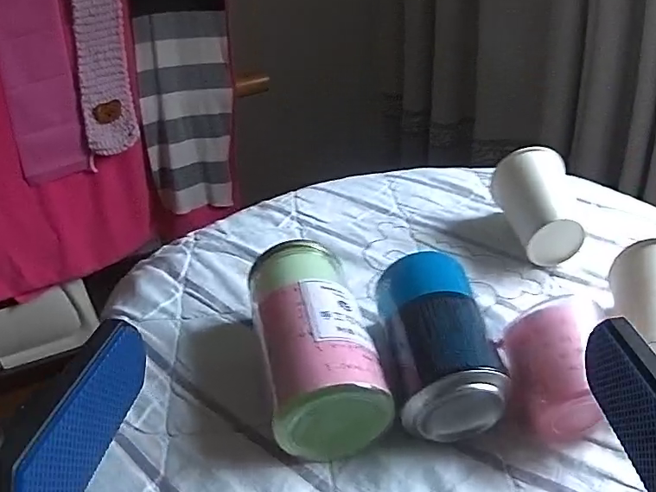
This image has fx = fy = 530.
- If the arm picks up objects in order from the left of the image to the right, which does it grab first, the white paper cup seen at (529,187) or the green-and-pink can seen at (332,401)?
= the green-and-pink can
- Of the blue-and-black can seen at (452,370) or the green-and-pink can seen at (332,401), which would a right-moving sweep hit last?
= the blue-and-black can
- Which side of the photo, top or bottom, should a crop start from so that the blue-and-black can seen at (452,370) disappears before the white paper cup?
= bottom
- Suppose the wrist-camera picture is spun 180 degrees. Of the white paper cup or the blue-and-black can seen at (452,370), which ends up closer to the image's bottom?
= the white paper cup
